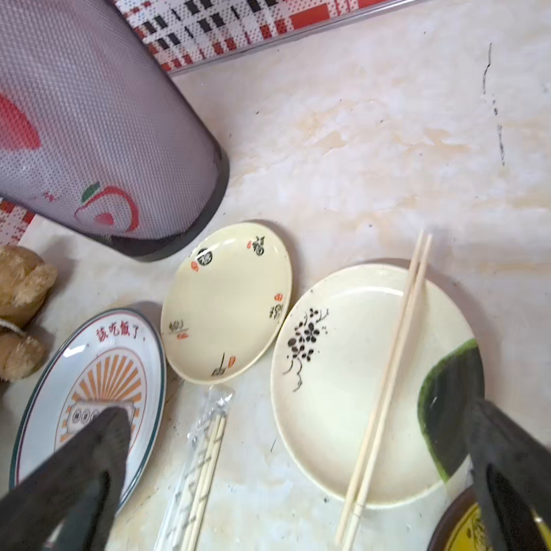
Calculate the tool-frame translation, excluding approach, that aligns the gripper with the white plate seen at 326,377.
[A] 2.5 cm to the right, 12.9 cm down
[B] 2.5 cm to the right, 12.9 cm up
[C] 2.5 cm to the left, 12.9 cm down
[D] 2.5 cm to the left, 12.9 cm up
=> [A]
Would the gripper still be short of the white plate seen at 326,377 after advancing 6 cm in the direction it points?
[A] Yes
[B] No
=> [A]
